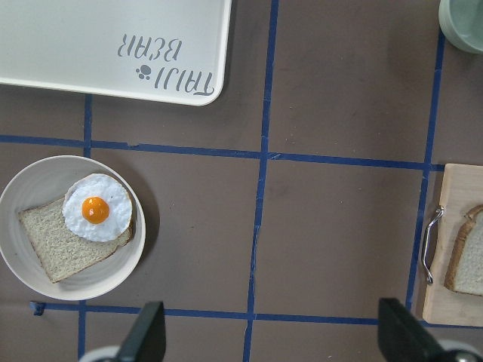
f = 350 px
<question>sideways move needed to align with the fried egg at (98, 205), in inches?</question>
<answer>7.9in to the left</answer>
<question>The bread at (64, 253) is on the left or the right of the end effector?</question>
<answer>left</answer>
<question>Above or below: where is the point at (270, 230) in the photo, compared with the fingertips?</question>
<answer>above</answer>
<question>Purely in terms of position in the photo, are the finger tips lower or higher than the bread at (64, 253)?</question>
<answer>lower</answer>
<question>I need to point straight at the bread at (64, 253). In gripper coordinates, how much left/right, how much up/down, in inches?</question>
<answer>10.0in to the left, 2.7in down</answer>
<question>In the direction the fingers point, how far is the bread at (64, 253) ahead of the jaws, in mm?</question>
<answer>298mm</answer>
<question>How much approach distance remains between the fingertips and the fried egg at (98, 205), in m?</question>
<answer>0.289m</answer>
